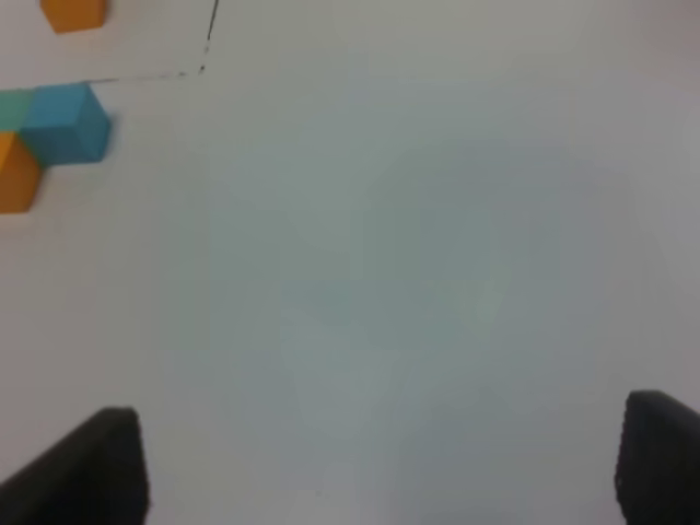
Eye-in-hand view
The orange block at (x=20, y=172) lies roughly 39.3 centimetres from the fingertips.
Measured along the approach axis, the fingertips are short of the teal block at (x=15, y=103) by 35.8 centimetres.
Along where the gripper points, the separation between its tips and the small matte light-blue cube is 33.7 centimetres.
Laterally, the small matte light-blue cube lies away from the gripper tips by 17.5 centimetres left.
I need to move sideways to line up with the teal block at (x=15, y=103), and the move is 21.4 centimetres left.
